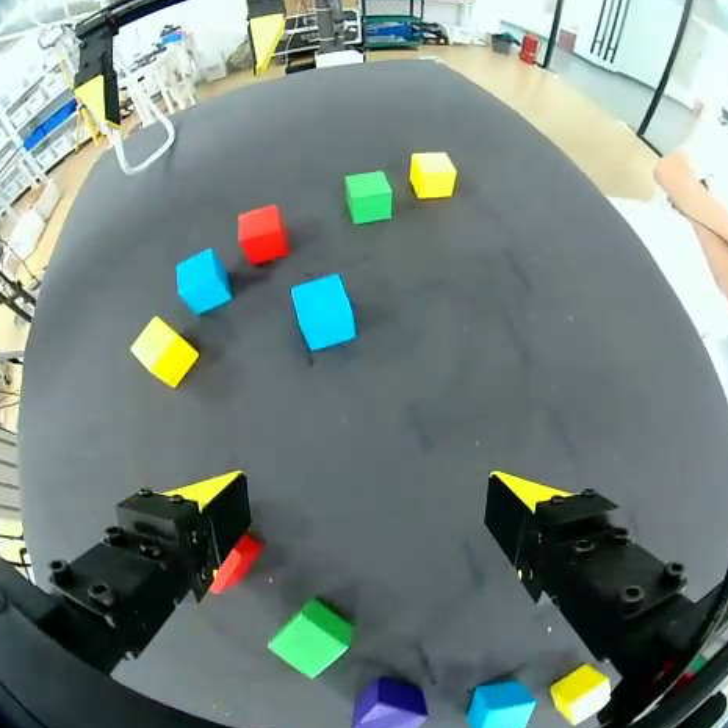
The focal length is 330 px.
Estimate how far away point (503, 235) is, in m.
0.242
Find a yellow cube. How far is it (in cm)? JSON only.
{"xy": [158, 348], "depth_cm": 17.2}
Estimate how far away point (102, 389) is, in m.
0.193
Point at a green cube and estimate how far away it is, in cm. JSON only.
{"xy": [315, 637], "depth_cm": 11.4}
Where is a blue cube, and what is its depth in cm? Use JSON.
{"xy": [323, 306], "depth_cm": 18.2}
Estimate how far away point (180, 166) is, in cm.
30.0
